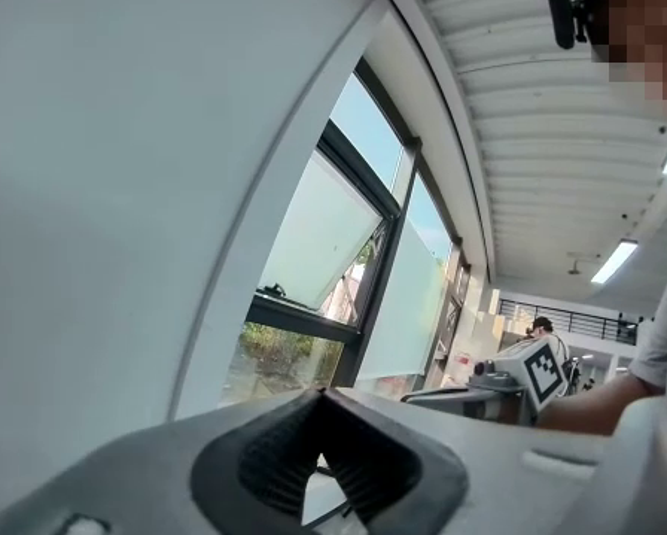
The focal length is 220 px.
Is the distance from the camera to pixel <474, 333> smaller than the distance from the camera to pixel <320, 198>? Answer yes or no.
no

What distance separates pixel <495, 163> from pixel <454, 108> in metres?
0.87 m

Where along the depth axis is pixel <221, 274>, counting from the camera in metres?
0.42 m

